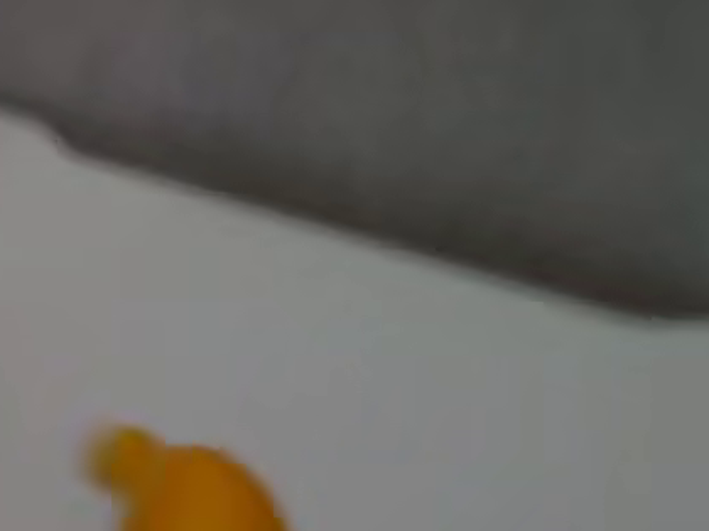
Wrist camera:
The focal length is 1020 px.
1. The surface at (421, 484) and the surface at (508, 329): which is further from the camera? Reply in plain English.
My answer is the surface at (508, 329).
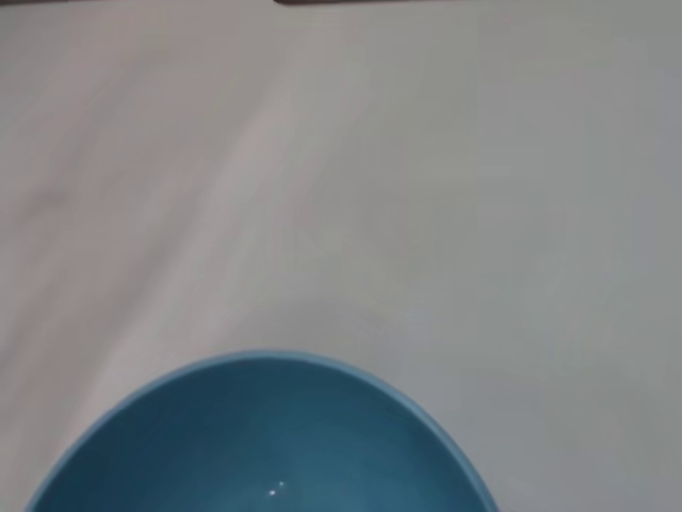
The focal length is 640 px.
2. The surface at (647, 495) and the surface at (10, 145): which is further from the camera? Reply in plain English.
My answer is the surface at (10, 145).
